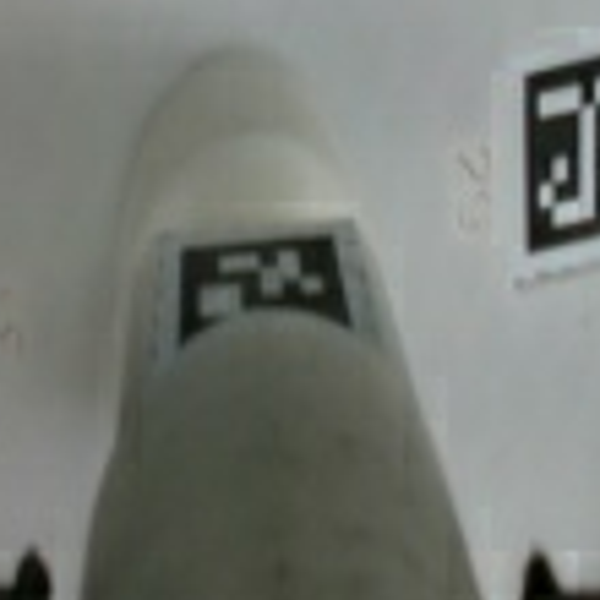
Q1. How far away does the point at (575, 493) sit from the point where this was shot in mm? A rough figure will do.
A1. Roughly 180mm

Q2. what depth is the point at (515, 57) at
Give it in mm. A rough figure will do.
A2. Roughly 157mm

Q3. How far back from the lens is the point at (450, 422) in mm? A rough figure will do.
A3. Roughly 172mm

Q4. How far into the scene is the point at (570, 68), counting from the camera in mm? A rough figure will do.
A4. Roughly 159mm

